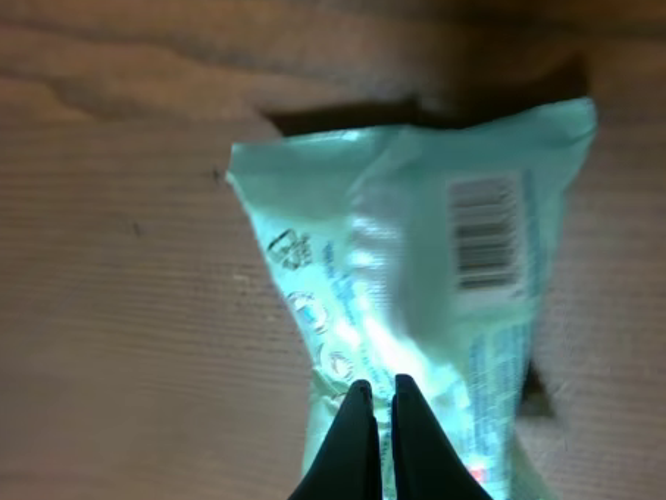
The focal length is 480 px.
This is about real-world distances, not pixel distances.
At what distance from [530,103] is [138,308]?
15.0 cm

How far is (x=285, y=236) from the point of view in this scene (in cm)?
11.9

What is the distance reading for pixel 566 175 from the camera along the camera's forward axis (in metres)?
0.11

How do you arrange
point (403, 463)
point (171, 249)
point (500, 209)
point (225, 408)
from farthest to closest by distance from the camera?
point (225, 408)
point (171, 249)
point (500, 209)
point (403, 463)

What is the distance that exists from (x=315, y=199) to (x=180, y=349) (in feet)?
0.33

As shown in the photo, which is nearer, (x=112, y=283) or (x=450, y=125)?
(x=450, y=125)

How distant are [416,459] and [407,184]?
6.4cm

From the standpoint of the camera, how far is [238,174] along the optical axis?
4.86 inches

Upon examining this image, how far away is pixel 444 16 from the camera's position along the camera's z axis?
107 mm

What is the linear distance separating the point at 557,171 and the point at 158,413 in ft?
0.61

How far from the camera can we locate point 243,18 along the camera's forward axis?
0.12 m

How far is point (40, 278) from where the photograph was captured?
0.626 ft

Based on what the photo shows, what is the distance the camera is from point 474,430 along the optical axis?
0.12 metres

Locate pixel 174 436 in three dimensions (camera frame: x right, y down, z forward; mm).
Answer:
(-69, 81, 214)

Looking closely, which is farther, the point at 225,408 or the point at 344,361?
the point at 225,408

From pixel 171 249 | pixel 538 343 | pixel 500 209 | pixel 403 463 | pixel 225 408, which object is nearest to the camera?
pixel 403 463

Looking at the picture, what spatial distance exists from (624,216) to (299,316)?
8.8 cm

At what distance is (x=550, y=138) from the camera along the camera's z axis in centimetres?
10.7

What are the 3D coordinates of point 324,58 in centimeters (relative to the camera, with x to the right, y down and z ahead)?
(-0.2, -4.8, 12.0)

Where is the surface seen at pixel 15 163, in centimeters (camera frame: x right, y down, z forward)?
(-10.6, -2.9, 16.7)

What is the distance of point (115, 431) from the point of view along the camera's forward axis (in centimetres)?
22.6

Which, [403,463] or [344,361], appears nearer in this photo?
[403,463]

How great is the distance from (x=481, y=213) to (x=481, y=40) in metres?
0.04
